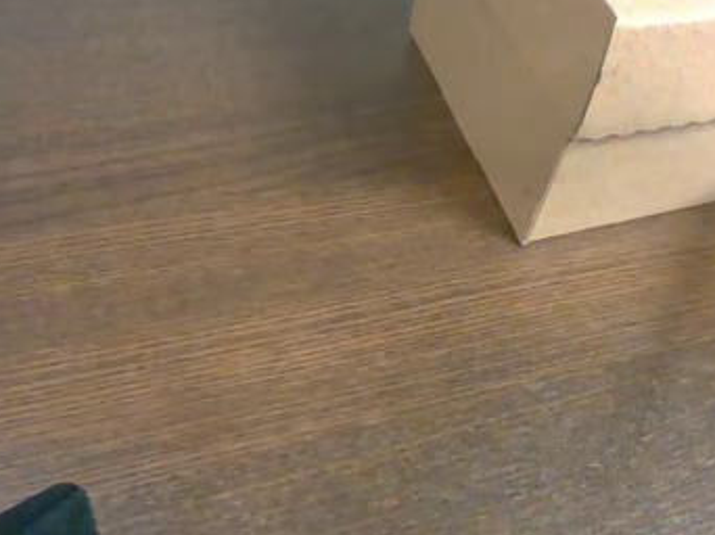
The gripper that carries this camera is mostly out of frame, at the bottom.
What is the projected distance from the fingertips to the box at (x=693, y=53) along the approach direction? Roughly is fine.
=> around 13 centimetres
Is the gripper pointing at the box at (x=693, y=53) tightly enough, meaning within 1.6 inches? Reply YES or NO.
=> NO
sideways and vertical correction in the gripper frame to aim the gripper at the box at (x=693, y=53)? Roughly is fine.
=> right by 7 centimetres and up by 4 centimetres
